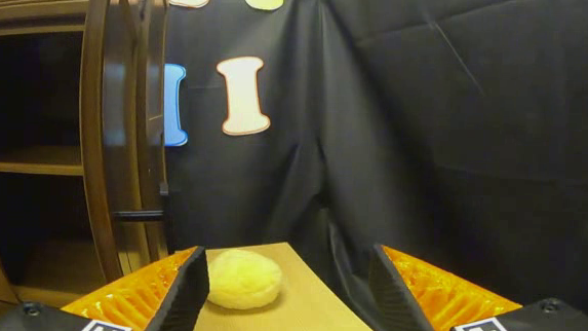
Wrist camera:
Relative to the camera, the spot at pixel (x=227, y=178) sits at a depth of 48.0 inches.
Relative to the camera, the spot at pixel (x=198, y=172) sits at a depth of 46.3 inches.
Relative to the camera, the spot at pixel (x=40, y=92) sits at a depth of 24.0 inches.
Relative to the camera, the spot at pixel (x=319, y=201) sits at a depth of 48.1 inches.
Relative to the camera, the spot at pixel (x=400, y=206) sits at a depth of 35.9 inches.
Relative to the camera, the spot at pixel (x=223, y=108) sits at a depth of 46.0 inches.
